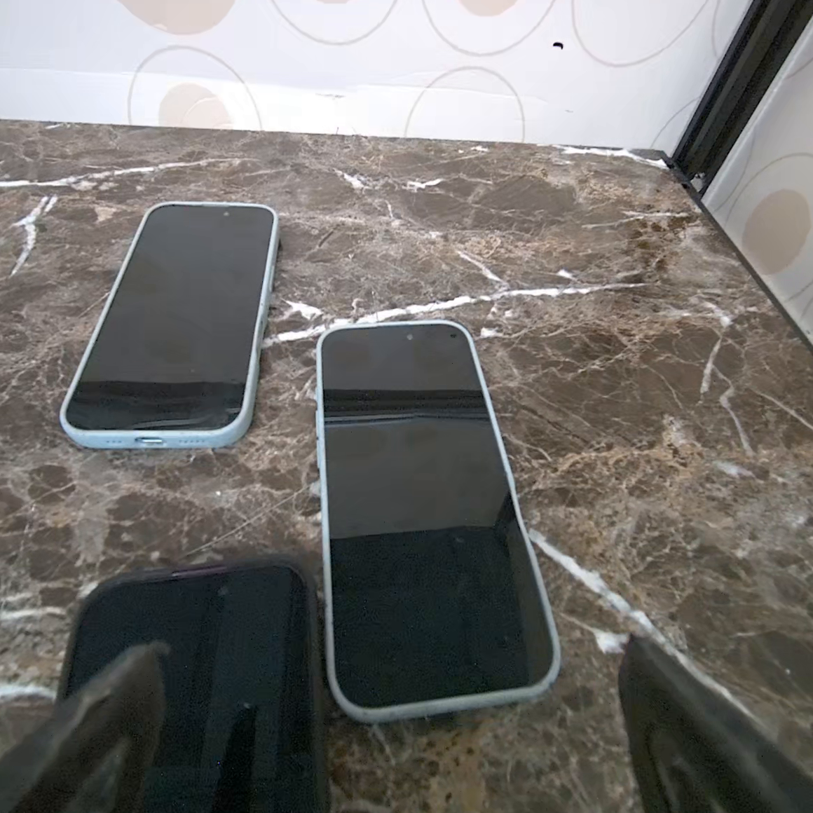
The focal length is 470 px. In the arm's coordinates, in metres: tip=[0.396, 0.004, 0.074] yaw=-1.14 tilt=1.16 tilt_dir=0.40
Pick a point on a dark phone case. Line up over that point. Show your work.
Dark phone case: at (155, 575)
Going straight down, the gripper lands at: (374, 712)
Gap right in the image ~ -0.072 m
Gap up in the image ~ 0.037 m
Image right, in the arm's axes = (cos(yaw), sin(yaw)) = (cos(-1.14), sin(-1.14)) = (0.418, -0.909)
Image up, in the arm's axes = (-sin(yaw), cos(yaw)) = (0.909, 0.418)
Move = gap right * image right + gap up * image up = -0.072 * (0.418, -0.909) + 0.037 * (0.909, 0.418) = (0.004, 0.081) m
Goal = tip + move = (0.396, 0.004) + (0.004, 0.081) = (0.400, 0.085) m
Length of the move = sqrt(0.004**2 + 0.081**2) = 0.081 m
Lined up already (within 0.02 m)? 0.081 >= 0.02, so no
